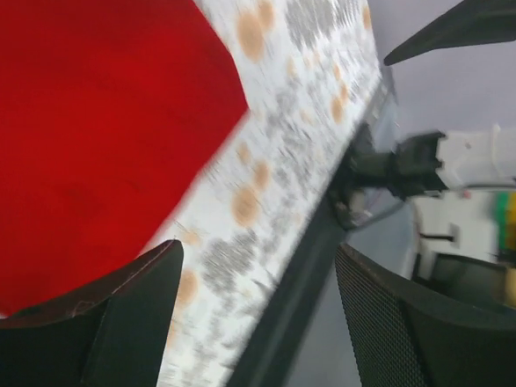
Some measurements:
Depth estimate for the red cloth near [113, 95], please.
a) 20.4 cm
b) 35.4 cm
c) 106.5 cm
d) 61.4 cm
a)
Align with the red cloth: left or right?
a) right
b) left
b)
